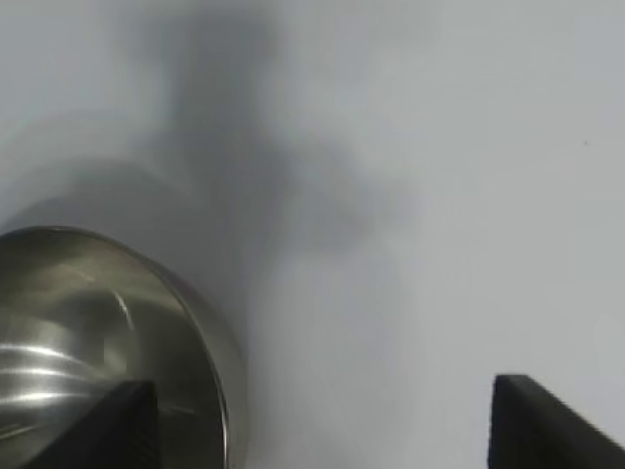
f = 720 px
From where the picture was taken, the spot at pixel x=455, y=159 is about 16.5 inches away.
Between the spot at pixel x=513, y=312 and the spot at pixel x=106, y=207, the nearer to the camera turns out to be the spot at pixel x=513, y=312.
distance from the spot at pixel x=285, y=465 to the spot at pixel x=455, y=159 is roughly 8.1 inches
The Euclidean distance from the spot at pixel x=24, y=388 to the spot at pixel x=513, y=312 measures 12.0 inches.
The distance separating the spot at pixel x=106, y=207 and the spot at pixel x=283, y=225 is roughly 5.0 inches.
